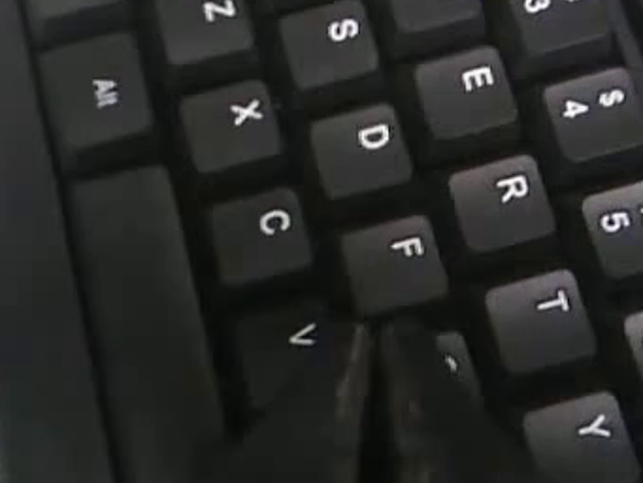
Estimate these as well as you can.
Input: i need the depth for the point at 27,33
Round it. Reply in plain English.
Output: Seen from the camera, the point at 27,33 lies at a depth of 0.16 m.
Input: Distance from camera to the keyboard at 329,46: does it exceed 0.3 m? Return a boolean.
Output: false
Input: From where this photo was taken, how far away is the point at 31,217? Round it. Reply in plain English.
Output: The camera sees the point at 31,217 at a depth of 0.15 m.
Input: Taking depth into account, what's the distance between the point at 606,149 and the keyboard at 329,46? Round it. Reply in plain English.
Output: The distance of the point at 606,149 from the keyboard at 329,46 is about 0.05 m.
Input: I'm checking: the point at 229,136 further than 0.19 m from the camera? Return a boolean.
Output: false
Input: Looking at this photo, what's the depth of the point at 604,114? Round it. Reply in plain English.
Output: The estimated depth of the point at 604,114 from the camera is 0.15 m.
